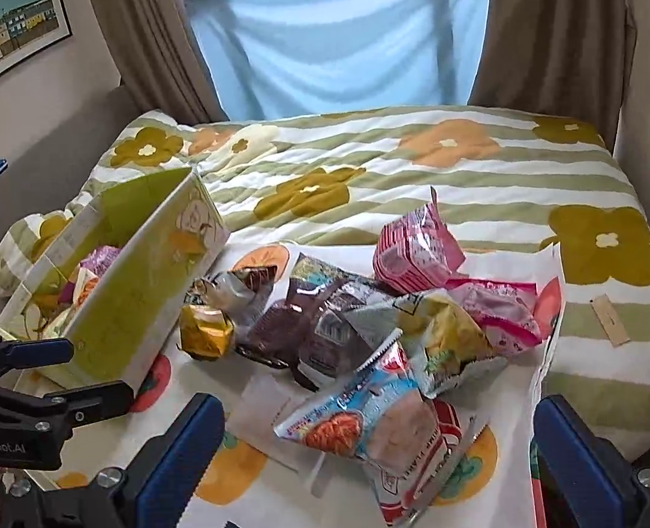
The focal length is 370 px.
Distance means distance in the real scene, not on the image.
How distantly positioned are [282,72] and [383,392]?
1.62 metres

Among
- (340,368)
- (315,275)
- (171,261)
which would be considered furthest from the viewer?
(171,261)

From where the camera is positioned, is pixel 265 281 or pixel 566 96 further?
pixel 566 96

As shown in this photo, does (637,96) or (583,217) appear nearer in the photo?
(583,217)

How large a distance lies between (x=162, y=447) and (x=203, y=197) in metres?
0.42

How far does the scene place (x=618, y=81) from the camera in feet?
2.66

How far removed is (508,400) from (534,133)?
0.96m

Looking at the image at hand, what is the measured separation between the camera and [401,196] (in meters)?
0.83

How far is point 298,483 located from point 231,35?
1.76m

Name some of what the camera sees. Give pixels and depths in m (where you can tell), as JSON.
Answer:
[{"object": "green cardboard box", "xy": [136, 299], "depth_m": 0.367}, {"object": "pink pack", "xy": [418, 251], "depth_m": 0.322}, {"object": "striped floral quilt", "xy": [436, 167], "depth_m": 0.901}, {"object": "blue-and-red pack", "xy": [370, 419], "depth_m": 0.215}, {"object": "dark maroon bag", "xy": [316, 329], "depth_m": 0.299}, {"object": "curtained window", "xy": [334, 35]}]

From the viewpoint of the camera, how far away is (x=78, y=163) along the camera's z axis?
4.188 feet

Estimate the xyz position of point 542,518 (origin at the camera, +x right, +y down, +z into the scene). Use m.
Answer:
(0.121, 0.146, 0.146)

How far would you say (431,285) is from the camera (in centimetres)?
30.4

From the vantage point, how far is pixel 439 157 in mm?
927

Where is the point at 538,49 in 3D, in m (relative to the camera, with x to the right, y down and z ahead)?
(0.698, -0.771, 0.954)

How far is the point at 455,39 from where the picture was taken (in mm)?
1191

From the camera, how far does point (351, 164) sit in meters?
1.00

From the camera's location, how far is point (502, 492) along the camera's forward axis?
0.669ft
